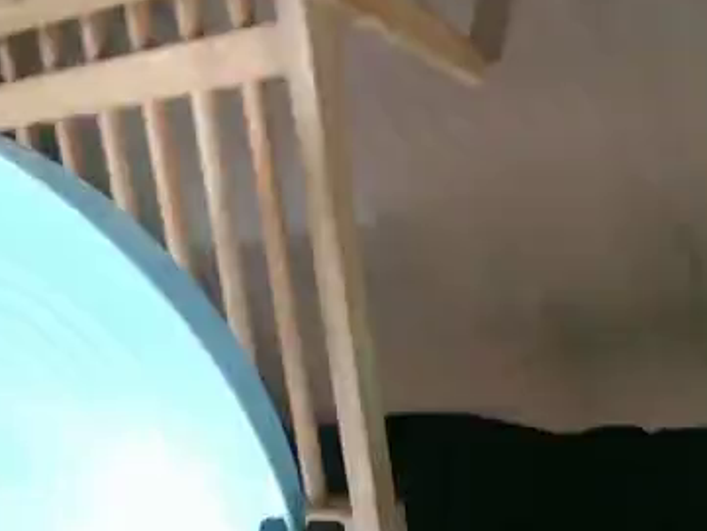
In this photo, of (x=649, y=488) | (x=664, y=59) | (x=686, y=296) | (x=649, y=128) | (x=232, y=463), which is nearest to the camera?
(x=232, y=463)

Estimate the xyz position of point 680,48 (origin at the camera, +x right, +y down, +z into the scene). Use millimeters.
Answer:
(167, -111, 391)

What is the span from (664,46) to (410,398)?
460 millimetres

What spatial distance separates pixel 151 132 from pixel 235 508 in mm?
171

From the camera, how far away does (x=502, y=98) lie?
0.440m

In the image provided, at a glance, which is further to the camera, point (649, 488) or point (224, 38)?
point (649, 488)

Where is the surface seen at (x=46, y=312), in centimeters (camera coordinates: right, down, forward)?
(-6.3, 1.0, 15.4)

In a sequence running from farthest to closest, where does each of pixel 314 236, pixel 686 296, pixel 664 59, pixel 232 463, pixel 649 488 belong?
pixel 649 488 → pixel 686 296 → pixel 664 59 → pixel 314 236 → pixel 232 463

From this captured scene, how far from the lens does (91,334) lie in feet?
0.499

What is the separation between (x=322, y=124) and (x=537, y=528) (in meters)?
0.564

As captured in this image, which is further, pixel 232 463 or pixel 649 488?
pixel 649 488

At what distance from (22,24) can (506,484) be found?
61.3 centimetres

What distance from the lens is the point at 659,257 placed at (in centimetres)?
52.0

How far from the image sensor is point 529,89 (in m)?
0.431

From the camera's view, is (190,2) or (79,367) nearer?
(79,367)

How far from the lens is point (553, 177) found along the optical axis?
1.578 ft

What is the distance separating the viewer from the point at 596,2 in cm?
38.0

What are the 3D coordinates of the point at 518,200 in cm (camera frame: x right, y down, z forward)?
(10.9, -4.2, 50.4)

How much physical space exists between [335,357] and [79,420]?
4.44 inches

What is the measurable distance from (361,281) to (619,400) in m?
0.491

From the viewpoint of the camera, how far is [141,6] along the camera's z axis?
272mm

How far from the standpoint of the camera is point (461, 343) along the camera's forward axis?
66.2 cm

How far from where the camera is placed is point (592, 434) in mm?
731
